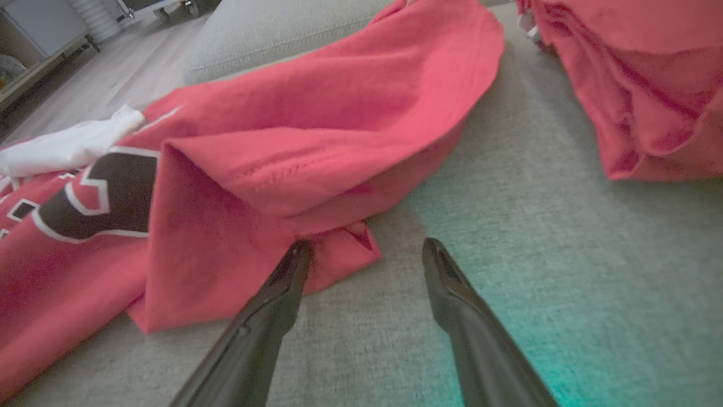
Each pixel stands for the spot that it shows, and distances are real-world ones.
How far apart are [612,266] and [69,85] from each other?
281.4 centimetres

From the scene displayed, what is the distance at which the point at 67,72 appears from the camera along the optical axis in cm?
200.5

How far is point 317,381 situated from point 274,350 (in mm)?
22

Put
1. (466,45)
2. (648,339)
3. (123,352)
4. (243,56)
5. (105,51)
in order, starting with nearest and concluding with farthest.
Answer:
(648,339), (123,352), (466,45), (243,56), (105,51)

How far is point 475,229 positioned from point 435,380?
56mm

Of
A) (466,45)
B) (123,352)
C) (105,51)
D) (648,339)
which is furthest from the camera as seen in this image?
(105,51)

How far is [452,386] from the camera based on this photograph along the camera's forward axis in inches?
3.21

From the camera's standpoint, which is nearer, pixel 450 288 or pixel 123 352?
pixel 450 288

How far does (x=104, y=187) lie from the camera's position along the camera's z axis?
107 millimetres

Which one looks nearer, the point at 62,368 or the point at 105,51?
the point at 62,368

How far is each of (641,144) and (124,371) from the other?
204mm

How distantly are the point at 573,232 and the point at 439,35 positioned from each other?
0.461ft

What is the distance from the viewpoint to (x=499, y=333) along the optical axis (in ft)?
0.220

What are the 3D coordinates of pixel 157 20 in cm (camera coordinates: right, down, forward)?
(-171.1, -172.7, 223.7)

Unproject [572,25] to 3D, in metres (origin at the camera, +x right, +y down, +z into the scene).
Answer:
(0.089, -0.086, 0.113)

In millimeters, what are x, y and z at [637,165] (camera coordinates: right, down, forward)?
(95, -21, 92)

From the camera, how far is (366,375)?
0.088 meters

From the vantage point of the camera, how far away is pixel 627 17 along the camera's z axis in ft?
0.341

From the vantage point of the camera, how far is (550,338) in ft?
0.275

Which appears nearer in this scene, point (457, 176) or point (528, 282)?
point (528, 282)

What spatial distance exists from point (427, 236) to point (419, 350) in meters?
0.042

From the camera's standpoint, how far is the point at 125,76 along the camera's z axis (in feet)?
5.108

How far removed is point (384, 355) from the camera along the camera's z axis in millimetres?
90
